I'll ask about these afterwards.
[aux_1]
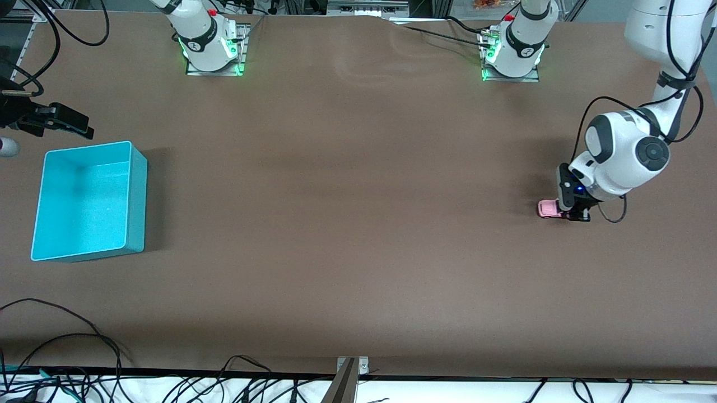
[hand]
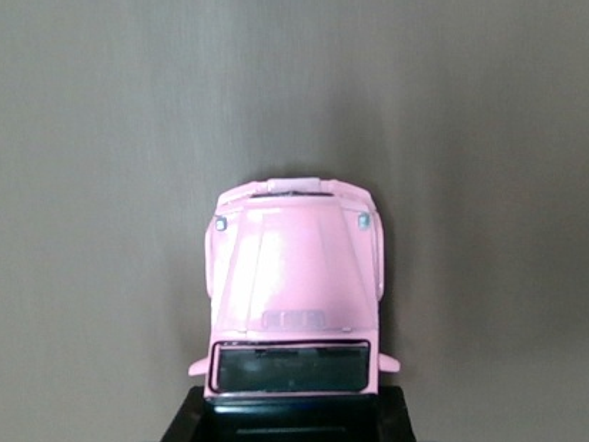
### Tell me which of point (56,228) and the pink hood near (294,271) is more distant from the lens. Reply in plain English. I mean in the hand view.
Looking at point (56,228) and the pink hood near (294,271), the one further back is point (56,228).

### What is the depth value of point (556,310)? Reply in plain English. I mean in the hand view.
From the lens, point (556,310) is about 0.168m away.

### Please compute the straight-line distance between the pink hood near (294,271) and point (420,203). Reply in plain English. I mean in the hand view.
The distance of the pink hood near (294,271) from point (420,203) is about 0.048m.

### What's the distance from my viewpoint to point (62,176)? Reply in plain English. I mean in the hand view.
Point (62,176) has a depth from the camera of 0.173m.

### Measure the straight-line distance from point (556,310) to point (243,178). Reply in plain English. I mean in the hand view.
The distance of point (556,310) from point (243,178) is about 0.105m.

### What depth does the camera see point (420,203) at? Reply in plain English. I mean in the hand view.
The depth of point (420,203) is 0.166m.

